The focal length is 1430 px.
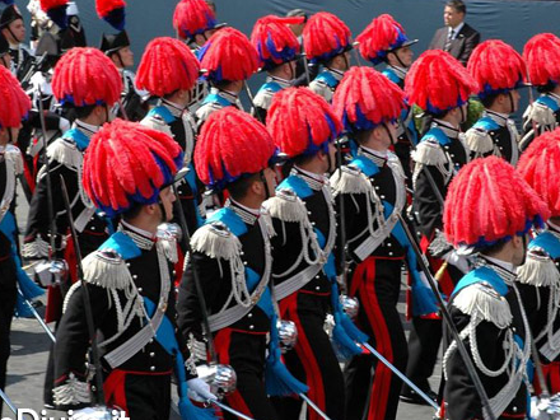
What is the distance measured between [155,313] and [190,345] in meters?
0.45

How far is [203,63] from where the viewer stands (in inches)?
391

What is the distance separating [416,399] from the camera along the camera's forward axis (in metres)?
8.20

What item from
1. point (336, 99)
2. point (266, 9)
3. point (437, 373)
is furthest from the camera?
point (266, 9)

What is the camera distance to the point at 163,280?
551cm

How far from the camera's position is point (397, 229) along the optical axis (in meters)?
7.29

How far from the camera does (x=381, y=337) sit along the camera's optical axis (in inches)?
280

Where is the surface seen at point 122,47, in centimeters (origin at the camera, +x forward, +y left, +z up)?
(1119, 122, 126)

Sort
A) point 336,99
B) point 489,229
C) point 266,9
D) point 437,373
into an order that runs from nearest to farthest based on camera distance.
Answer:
point 489,229 < point 336,99 < point 437,373 < point 266,9

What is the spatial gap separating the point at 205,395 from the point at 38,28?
8.97 m

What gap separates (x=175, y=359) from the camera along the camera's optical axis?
18.3 feet

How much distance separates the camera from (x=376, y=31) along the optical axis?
11.3 meters

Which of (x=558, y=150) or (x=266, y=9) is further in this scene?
(x=266, y=9)

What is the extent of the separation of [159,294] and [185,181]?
3.67m

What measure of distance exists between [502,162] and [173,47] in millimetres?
4478

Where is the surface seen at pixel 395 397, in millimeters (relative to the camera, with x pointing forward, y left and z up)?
(7242, -583, -951)

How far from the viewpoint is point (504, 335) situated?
489 cm

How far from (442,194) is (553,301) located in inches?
109

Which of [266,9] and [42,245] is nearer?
[42,245]

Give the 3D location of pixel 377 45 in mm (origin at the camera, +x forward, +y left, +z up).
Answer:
(11250, -765, 1296)

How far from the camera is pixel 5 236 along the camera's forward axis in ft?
23.8

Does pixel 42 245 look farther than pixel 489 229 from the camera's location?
Yes

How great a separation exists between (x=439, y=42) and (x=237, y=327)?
8.67 meters
